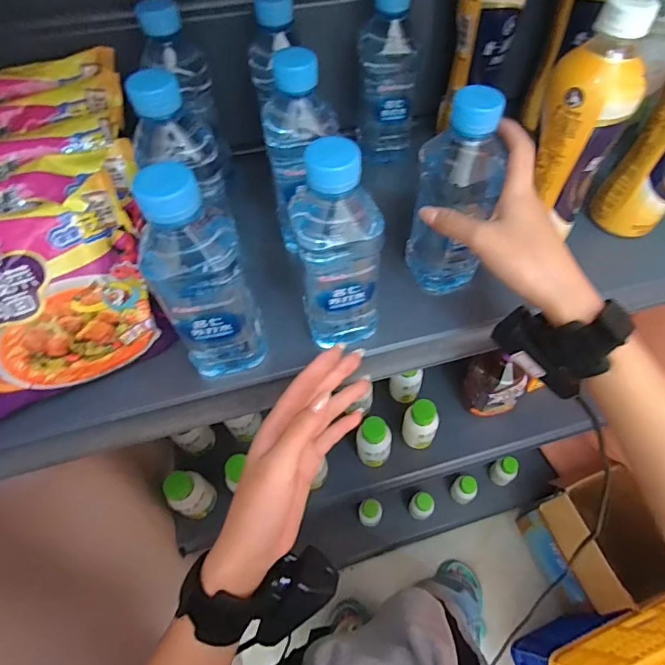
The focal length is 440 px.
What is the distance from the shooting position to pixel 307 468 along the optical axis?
1.073ft

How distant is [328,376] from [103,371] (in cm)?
17.3

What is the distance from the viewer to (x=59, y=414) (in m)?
0.361

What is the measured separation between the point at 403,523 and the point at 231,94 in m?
1.145

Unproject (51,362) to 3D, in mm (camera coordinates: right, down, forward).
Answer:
(-195, 19, 328)

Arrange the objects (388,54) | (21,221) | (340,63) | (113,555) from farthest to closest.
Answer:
(113,555), (340,63), (388,54), (21,221)

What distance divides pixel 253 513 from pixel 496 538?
125.1 cm

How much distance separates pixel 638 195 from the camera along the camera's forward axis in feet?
1.256

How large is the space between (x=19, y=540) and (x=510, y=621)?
1252mm

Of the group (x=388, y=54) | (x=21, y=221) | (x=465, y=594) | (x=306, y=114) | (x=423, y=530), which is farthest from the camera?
(x=423, y=530)

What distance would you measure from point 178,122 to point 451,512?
122.0 centimetres

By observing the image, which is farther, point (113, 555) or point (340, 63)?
point (113, 555)

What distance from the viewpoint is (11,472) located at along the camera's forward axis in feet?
1.198

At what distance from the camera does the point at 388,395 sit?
863 millimetres

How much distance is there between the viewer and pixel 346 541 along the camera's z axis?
1.199 meters

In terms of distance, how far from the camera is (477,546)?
1.308 metres

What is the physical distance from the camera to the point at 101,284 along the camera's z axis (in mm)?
318

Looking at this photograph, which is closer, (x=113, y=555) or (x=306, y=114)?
(x=306, y=114)

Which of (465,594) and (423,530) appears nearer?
(465,594)

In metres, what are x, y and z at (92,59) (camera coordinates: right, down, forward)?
(-0.215, -0.248, 0.395)

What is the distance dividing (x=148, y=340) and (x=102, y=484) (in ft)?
1.132

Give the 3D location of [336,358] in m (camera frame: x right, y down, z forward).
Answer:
(0.005, 0.018, 0.327)

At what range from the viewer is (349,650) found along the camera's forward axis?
0.451 metres
